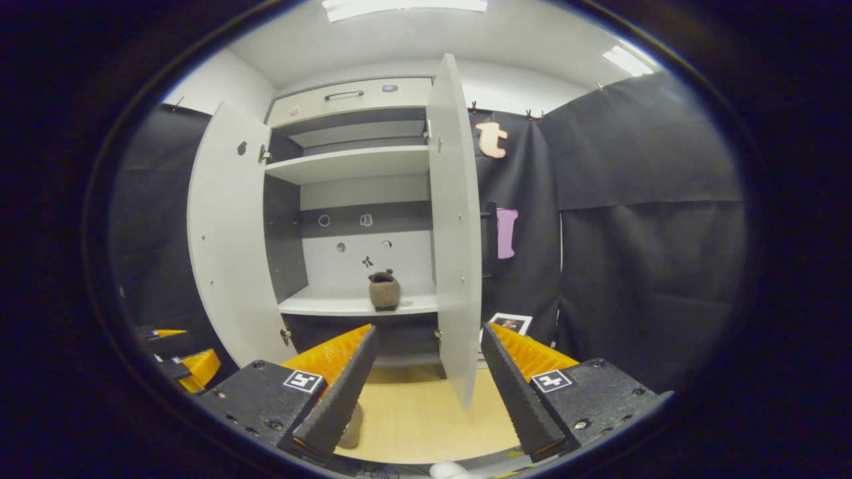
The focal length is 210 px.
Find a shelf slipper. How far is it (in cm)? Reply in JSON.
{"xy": [385, 291], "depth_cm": 50.6}
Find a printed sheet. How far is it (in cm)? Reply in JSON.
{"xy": [511, 323], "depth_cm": 76.6}
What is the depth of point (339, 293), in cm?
67.0
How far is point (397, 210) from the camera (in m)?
0.79
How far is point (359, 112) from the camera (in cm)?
46.3
